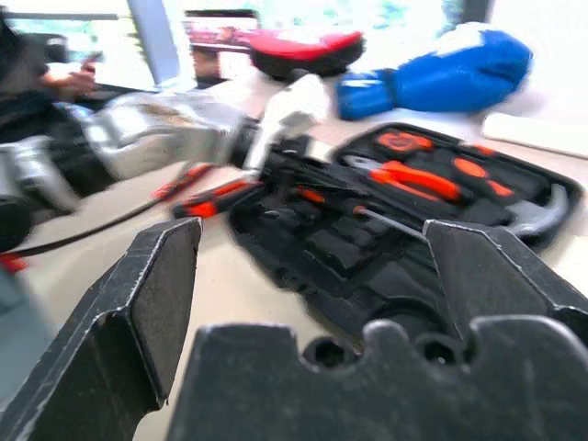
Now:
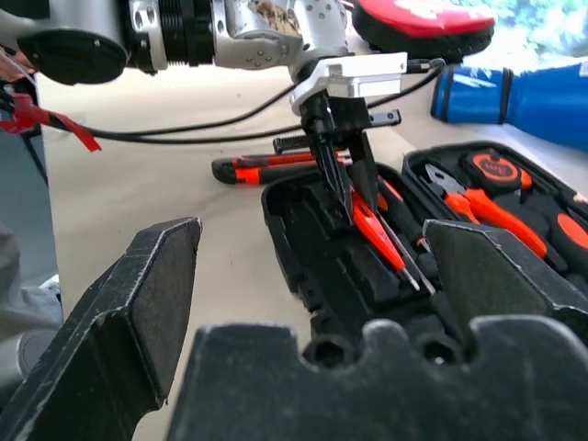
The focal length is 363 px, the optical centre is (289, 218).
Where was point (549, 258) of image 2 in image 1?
[460, 193]
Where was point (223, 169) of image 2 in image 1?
[180, 211]
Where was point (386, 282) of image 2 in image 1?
[349, 251]
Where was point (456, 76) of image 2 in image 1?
[348, 82]
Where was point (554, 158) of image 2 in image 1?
[442, 122]
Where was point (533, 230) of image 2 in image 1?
[442, 177]
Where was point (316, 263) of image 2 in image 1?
[289, 257]
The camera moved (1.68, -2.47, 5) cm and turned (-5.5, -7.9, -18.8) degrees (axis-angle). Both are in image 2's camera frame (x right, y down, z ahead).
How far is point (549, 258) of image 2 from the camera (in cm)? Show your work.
In image 1: (460, 193)
Lens distortion: small
With the camera's turn undone = (460, 193) rotated by (5.5, 7.9, 18.8) degrees = (531, 225)
Disparity in y = 225 − 258 = -33 px
Pixels from centre = 225 − 218 = 7 px
Depth = (focal length × move down − pixels from centre × move ahead) / disparity = (363 × (-2.47) − 7 × 5) / (-33) = (-896.61 − 35) / (-33) = -931.61 / (-33) = 28.2 cm
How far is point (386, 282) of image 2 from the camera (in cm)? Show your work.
In image 1: (349, 251)
Lens distortion: small
With the camera's turn undone = (349, 251) rotated by (5.5, 7.9, 18.8) degrees = (392, 243)
Disparity in y = 243 − 282 = -39 px
Pixels from centre = 243 − 218 = 25 px
Depth = (focal length × move down − pixels from centre × move ahead) / disparity = (363 × (-2.47) − 25 × 5) / (-39) = (-896.61 − 125) / (-39) = -1021.61 / (-39) = 26.2 cm
